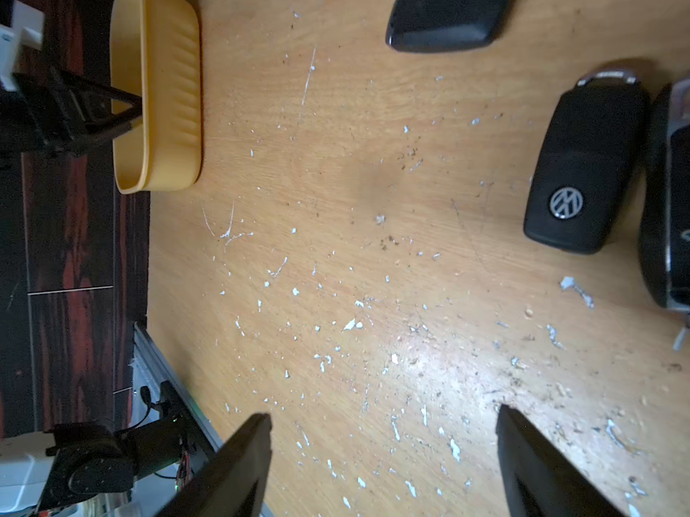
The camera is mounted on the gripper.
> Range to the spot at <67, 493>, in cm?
Roughly 39 centimetres from the viewpoint.
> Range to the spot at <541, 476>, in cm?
Roughly 7 centimetres from the viewpoint.
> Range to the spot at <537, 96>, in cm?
Roughly 14 centimetres from the viewpoint.
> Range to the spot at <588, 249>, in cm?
Roughly 11 centimetres from the viewpoint.
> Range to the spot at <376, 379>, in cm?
Roughly 22 centimetres from the viewpoint.
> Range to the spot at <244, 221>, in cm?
Roughly 35 centimetres from the viewpoint.
